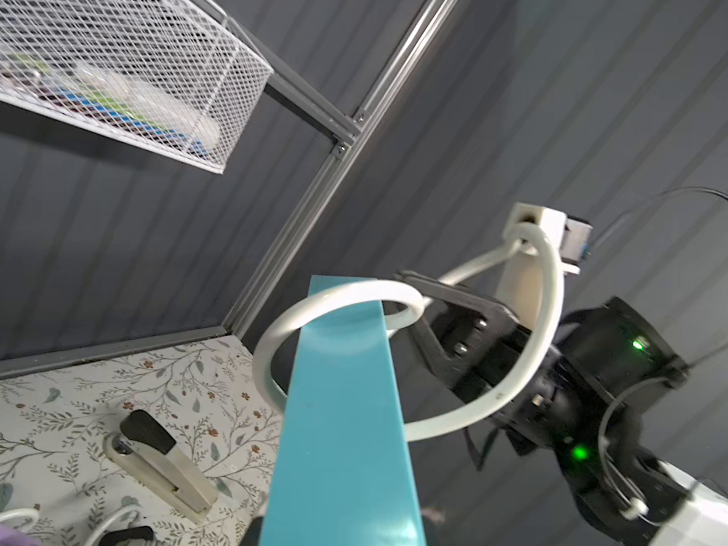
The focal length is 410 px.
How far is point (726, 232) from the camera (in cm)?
56.0
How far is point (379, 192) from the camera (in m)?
0.764
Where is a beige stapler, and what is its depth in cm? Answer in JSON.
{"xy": [143, 449], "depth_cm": 49.2}
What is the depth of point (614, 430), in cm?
30.9
